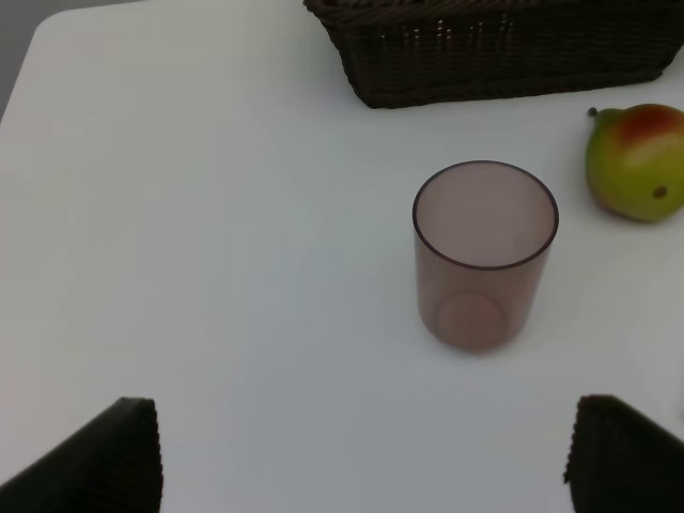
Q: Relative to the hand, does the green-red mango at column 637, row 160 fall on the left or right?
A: From what I can see, right.
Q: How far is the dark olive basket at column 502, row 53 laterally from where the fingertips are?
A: It's 10.8 centimetres right.
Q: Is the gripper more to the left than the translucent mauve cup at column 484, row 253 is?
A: Yes
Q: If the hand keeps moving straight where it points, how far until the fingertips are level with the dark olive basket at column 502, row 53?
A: Roughly 37.8 centimetres ahead of the tips.
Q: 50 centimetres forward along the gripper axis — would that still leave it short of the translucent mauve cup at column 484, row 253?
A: No
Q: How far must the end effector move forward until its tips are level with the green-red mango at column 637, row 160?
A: 29.1 centimetres in the pointing direction.
